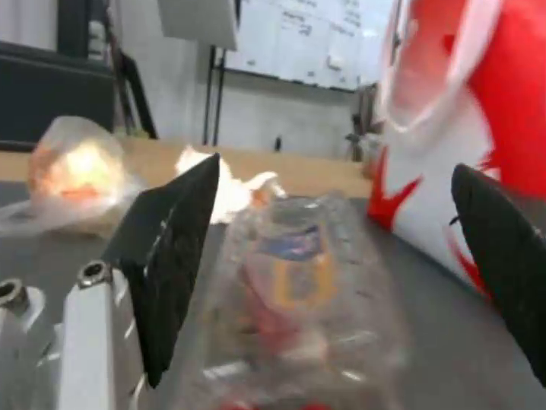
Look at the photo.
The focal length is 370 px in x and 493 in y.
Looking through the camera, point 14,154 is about 19.1 in away.
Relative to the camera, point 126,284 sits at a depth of 3.4 in.
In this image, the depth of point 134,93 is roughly 93.3 in.
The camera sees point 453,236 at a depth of 14.1 in.
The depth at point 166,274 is 3.9 in.
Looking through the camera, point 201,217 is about 4.8 in away.
